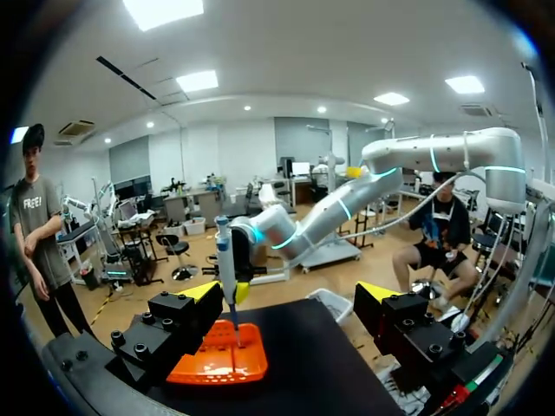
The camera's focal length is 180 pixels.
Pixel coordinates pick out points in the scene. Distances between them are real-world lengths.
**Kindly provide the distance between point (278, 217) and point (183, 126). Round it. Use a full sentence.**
Measured in 3D, the distance from point (278, 217) to point (183, 126) is 515 centimetres.

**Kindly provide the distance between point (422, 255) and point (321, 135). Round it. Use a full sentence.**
Measured in 3D, the distance from point (422, 255) to point (321, 135) is 486 centimetres.

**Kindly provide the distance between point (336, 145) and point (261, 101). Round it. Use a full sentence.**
Measured in 3D, the distance from point (336, 145) to point (261, 101) is 303 centimetres.

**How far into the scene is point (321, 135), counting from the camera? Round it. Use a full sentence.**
The camera sees point (321, 135) at a depth of 519 centimetres.

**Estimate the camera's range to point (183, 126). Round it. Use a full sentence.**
From the lens, point (183, 126) is about 406 centimetres away.

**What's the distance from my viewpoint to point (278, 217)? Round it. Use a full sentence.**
From the lens, point (278, 217) is about 52 centimetres away.

